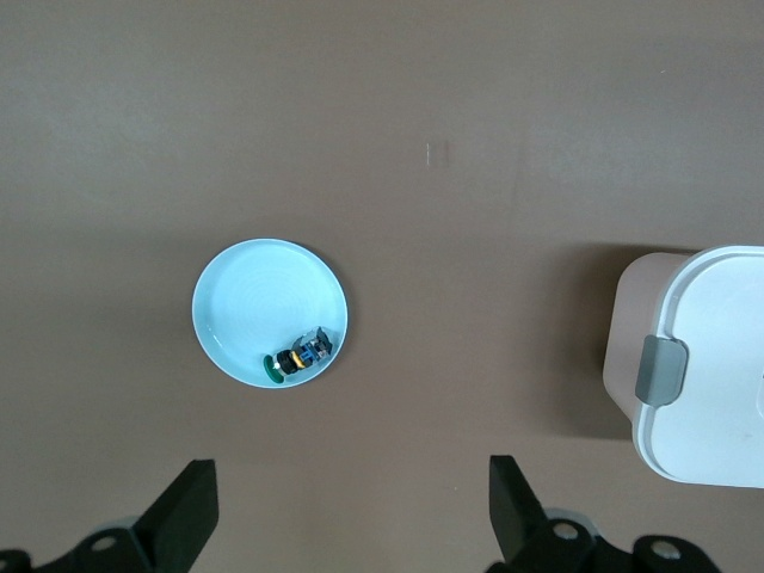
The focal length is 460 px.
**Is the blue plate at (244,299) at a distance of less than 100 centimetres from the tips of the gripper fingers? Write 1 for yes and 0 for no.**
1

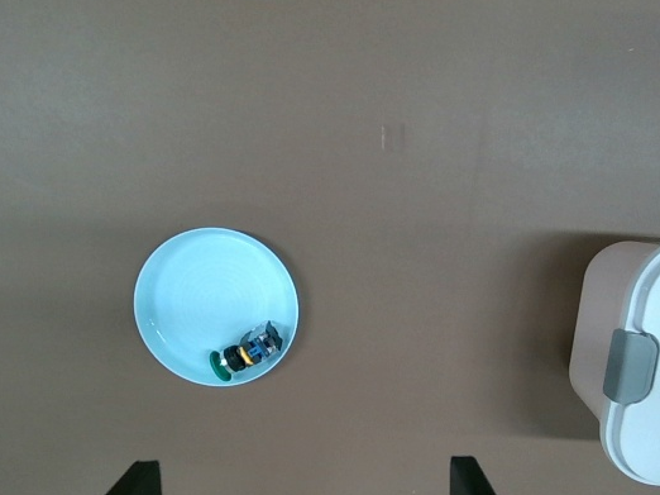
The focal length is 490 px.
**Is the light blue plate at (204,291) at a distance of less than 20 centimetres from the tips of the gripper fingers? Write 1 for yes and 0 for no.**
0

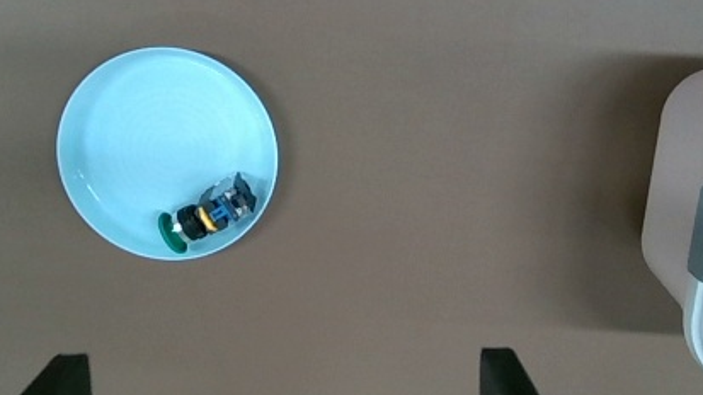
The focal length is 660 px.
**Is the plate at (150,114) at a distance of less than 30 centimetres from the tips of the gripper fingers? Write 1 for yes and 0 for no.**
0

